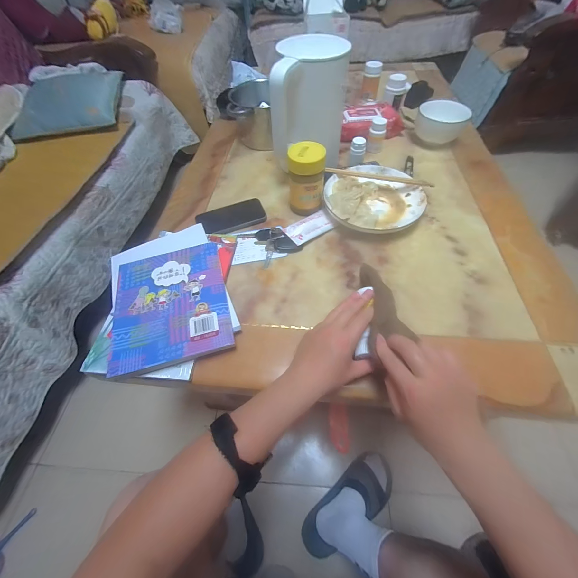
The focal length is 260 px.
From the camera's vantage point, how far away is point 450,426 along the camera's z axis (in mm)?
250

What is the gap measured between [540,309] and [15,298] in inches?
43.55

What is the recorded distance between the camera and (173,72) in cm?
122.8

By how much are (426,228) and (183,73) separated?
143.0 centimetres

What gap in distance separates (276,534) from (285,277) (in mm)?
778

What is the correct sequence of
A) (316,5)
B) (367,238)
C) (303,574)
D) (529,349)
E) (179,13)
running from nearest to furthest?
(529,349) → (367,238) → (303,574) → (316,5) → (179,13)

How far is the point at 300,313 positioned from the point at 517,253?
0.428 metres

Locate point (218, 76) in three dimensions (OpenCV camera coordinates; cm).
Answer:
(-39.1, -117.6, 141.8)

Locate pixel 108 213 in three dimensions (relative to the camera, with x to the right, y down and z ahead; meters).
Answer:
(-0.634, -0.266, 0.902)

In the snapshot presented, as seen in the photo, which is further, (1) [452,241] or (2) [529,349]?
(1) [452,241]

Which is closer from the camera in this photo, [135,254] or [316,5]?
[135,254]

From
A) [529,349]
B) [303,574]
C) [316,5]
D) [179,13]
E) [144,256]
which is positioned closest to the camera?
[529,349]

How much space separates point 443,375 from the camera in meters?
0.262

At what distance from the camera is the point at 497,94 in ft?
3.945

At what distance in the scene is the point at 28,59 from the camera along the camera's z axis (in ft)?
3.611

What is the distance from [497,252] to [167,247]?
619mm

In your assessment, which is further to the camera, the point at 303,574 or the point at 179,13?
the point at 179,13

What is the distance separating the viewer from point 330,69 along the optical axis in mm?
473

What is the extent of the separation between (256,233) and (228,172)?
0.238 meters

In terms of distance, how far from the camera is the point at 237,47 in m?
1.709

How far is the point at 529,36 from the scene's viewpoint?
1.019 meters

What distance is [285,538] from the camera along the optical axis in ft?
2.365

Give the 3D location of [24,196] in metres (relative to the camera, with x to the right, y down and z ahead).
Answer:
(-0.842, -0.296, 0.816)
